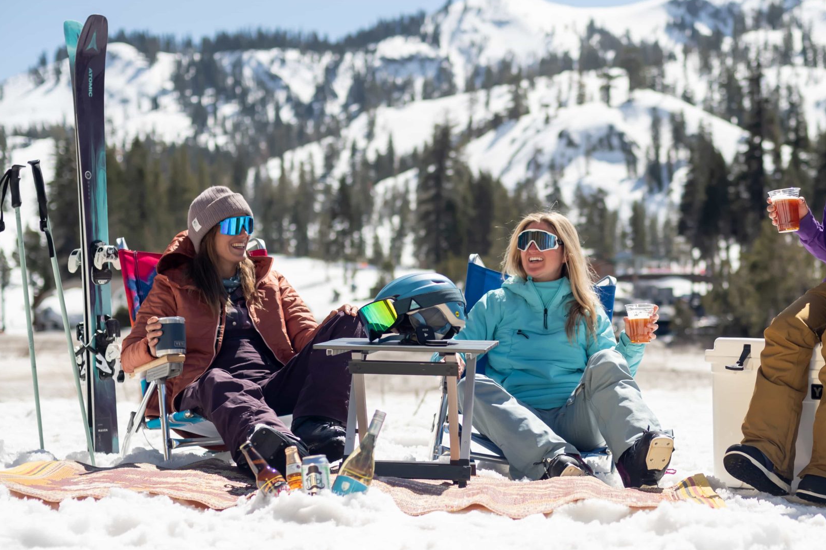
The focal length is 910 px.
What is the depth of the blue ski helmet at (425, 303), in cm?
324.0
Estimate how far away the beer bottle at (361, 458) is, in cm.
300.2
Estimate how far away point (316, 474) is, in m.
2.998
